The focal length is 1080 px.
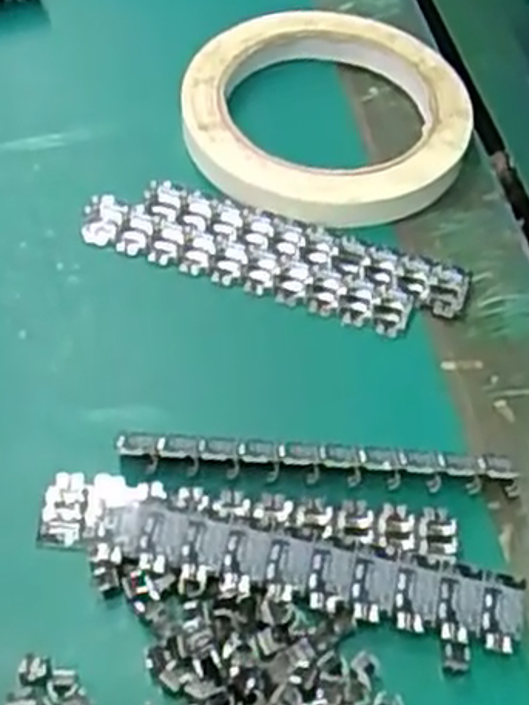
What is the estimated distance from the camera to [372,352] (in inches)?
13.02

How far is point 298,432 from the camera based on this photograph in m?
0.313

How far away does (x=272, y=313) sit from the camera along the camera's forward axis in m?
0.339

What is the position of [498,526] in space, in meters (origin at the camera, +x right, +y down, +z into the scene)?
(0.065, 0.048, 0.301)

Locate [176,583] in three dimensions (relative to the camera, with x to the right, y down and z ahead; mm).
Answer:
(-22, 57, 277)

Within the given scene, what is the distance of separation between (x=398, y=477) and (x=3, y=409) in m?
0.114

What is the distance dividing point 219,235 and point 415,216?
0.069 metres

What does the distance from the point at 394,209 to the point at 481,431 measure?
0.084 meters

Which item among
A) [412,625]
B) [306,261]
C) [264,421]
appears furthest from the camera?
[306,261]

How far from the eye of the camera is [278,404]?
31.8 cm

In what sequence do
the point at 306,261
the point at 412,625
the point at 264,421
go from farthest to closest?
1. the point at 306,261
2. the point at 264,421
3. the point at 412,625

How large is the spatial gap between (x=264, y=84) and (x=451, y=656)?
24.1 cm

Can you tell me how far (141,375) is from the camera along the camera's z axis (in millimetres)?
322

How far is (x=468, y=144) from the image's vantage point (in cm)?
38.0

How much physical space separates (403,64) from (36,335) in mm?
179

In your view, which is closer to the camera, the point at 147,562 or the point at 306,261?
the point at 147,562

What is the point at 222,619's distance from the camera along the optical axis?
0.272m

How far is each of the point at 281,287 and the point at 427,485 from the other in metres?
0.083

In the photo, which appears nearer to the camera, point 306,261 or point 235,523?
point 235,523

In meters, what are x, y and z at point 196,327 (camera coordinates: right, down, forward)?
(-0.021, -0.008, 0.335)

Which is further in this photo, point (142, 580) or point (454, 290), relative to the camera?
point (454, 290)

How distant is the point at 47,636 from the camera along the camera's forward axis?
0.274 m

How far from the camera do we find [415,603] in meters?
0.276
